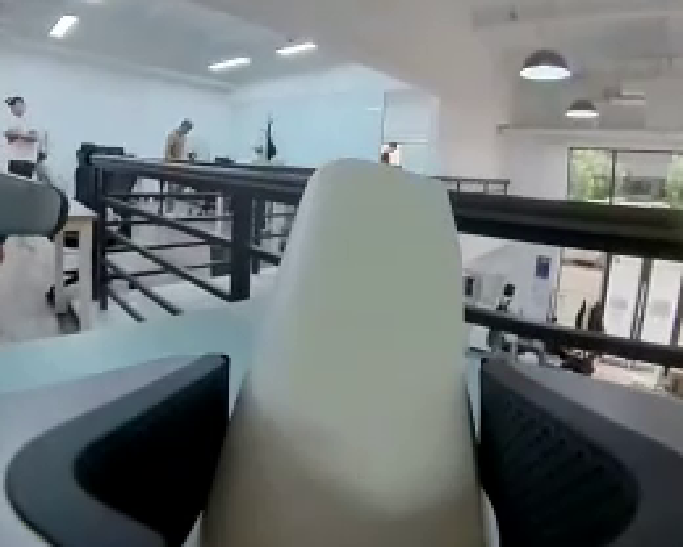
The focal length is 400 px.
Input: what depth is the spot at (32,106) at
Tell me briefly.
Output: About 4.92 meters from the camera.
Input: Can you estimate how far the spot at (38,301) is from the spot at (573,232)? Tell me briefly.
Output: Around 3.05 meters, point to point.
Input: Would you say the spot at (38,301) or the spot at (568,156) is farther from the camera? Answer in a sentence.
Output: The spot at (568,156) is deeper.
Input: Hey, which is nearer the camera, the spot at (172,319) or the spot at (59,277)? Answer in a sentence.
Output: The spot at (172,319) is nearer the lens.
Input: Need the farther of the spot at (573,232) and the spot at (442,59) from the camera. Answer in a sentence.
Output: I think the spot at (442,59).
